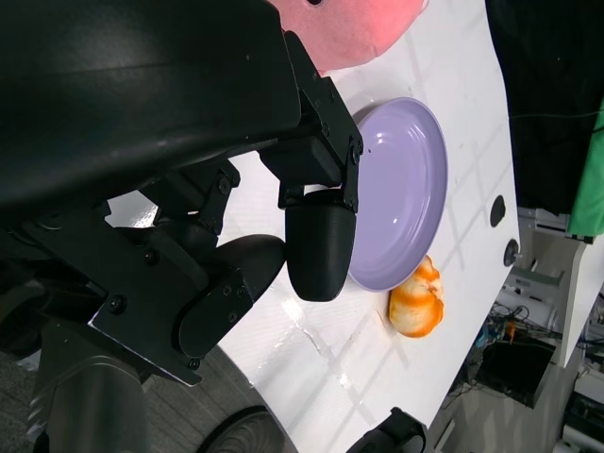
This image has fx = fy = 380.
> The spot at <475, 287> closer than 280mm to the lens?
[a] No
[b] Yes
[a]
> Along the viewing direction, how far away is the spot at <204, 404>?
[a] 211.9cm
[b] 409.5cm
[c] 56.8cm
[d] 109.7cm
[d]
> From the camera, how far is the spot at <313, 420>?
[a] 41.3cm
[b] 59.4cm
[a]
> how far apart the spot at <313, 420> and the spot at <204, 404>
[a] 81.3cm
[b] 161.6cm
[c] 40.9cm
[a]
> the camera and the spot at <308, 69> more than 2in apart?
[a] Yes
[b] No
[a]
